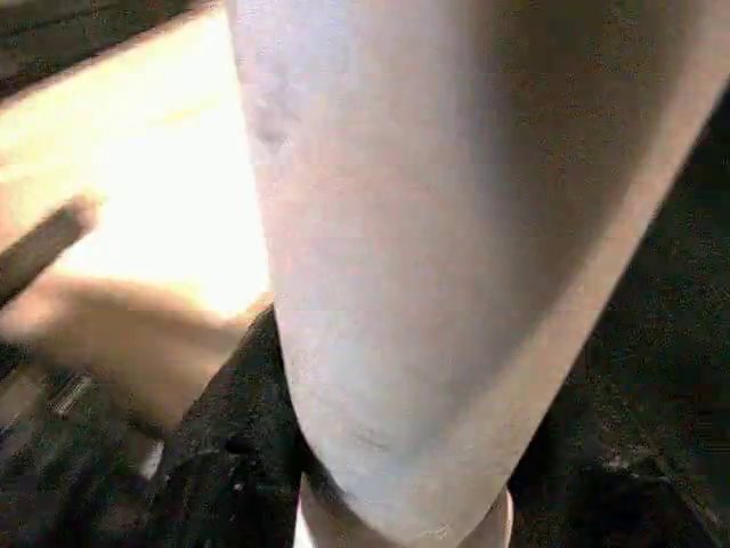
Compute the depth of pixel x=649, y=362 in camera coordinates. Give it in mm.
210 mm

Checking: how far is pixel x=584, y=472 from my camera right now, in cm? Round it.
6 cm

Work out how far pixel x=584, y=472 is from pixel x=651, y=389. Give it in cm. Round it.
17 cm

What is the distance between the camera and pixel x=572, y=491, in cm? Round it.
7 cm

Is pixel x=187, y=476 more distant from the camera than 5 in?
no

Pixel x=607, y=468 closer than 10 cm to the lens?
yes

